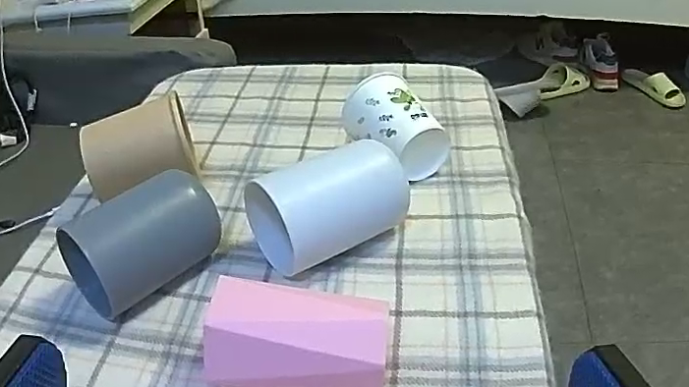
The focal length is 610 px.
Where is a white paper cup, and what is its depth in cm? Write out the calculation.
Location: (382, 109)
Edge pixels: (357, 85), (433, 174)
Size in pixels = sqrt((433 - 357)^2 + (174 - 85)^2) = 117 px
True size: about 10.1 cm
Distance from the camera = focal length * true size / size in pixels = 610 * 10.1 / 117 = 52.7 cm
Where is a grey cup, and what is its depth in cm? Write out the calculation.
Location: (143, 238)
Edge pixels: (114, 198), (170, 281)
Size in pixels = sqrt((170 - 114)^2 + (281 - 198)^2) = 100 px
True size: about 6.7 cm
Distance from the camera = focal length * true size / size in pixels = 610 * 6.7 / 100 = 40.9 cm
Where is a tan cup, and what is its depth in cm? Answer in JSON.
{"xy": [126, 149], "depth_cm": 46.8}
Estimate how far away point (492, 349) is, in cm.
34.5
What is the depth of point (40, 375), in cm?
9.9
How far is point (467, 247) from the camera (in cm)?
43.0
